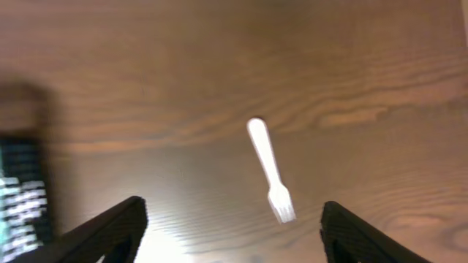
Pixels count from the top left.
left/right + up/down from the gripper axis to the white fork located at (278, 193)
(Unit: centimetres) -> It's 7.0 centimetres right and 16.7 centimetres down in the gripper's frame.
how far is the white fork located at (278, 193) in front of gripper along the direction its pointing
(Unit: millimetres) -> Roughly 217 millimetres ahead of the tips.
